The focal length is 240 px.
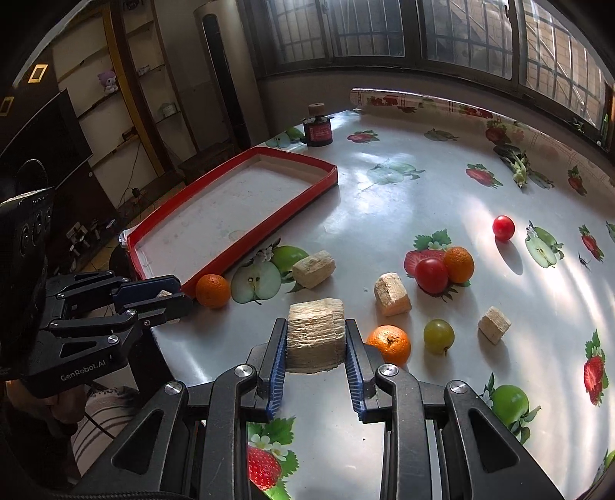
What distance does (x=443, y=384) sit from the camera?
151mm

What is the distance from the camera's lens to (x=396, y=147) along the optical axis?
1.364ft

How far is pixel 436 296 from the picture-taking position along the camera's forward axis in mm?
202

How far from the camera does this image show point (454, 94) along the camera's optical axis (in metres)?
0.871

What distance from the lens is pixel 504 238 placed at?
220 mm

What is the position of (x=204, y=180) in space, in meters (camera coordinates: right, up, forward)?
(-0.197, 0.152, 0.376)

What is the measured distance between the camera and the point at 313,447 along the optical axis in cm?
13.7

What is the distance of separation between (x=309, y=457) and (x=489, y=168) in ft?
1.716

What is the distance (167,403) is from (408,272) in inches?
8.84

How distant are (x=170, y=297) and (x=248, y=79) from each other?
208.1 centimetres

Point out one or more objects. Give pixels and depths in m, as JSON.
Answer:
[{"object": "cherry tomato", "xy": [503, 227], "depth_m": 0.215}, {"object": "larger beige block", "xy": [314, 339], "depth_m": 0.101}, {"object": "green grape", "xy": [437, 335], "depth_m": 0.160}, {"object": "red tomato", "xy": [431, 275], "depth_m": 0.194}]

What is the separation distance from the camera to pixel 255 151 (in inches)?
16.64

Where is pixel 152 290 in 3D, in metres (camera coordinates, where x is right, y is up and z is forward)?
(-0.130, -0.020, 0.159)

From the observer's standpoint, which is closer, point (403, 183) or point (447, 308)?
point (447, 308)

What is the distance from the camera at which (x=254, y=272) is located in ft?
0.838

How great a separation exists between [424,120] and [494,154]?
215 mm

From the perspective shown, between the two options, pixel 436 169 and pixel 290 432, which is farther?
pixel 436 169

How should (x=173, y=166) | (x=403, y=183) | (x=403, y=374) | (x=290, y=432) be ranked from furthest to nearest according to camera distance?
(x=173, y=166) → (x=403, y=183) → (x=290, y=432) → (x=403, y=374)
